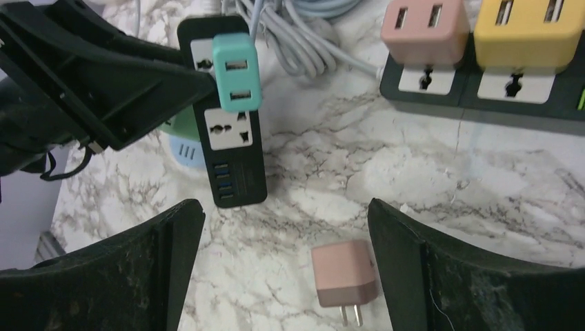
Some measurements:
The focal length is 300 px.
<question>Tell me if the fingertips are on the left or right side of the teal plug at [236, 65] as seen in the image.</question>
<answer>right</answer>
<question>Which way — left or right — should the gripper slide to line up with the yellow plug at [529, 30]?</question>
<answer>right</answer>
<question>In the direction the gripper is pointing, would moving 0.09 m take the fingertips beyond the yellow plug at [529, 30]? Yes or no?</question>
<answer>yes</answer>
